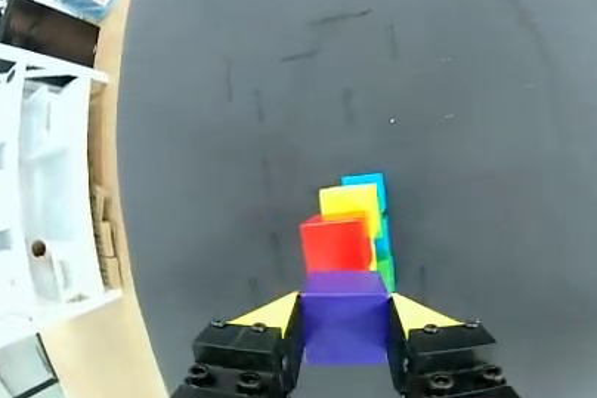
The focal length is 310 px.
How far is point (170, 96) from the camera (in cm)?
30.1
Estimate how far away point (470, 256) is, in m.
0.251
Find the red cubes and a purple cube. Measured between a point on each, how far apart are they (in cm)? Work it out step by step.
Red cubes: at (336, 243), depth ≈ 15.1 cm
Purple cube: at (345, 330), depth ≈ 10.1 cm
Offset in the image plane ≈ 2.2 cm
Depth offset = 15.1 - 10.1 = 5.0 cm
Straight-line distance = sqrt(offset in the image plane^2 + depth offset^2) = sqrt(2.2^2 + 5.0^2) = 5.5 cm
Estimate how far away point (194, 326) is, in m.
0.303
